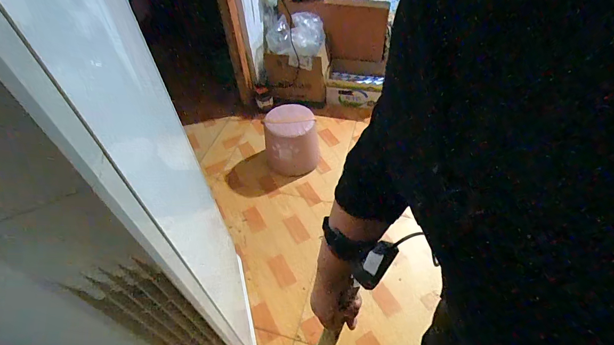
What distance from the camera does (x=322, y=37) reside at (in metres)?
2.01

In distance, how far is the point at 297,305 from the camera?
1293 millimetres

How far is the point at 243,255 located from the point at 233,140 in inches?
33.45

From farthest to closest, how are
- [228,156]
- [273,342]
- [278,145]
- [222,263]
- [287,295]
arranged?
[228,156], [278,145], [222,263], [287,295], [273,342]

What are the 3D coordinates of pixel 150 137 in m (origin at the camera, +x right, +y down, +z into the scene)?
(-0.658, -0.149, 1.372)

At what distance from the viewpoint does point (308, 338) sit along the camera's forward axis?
3.949 feet

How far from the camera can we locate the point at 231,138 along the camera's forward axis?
204.5cm

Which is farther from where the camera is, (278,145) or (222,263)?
(278,145)

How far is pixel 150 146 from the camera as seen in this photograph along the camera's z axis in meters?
1.39

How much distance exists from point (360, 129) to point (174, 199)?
1.16 metres

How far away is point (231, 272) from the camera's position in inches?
57.43

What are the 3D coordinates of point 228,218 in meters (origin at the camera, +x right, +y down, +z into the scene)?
(-0.380, 0.223, 1.577)

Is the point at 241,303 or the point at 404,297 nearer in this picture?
the point at 404,297

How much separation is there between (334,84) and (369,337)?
142.8 cm

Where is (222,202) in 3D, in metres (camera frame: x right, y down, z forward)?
(-0.424, 0.148, 1.635)

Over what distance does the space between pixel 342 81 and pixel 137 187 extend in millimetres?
1307

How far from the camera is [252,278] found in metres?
1.36

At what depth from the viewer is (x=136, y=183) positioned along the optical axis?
1.43 metres

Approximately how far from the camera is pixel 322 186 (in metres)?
1.73

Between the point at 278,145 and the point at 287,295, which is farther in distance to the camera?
the point at 278,145

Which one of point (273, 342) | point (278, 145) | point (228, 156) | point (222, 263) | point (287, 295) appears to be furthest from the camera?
point (228, 156)

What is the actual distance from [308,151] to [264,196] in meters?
0.37

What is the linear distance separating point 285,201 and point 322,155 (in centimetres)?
37.6
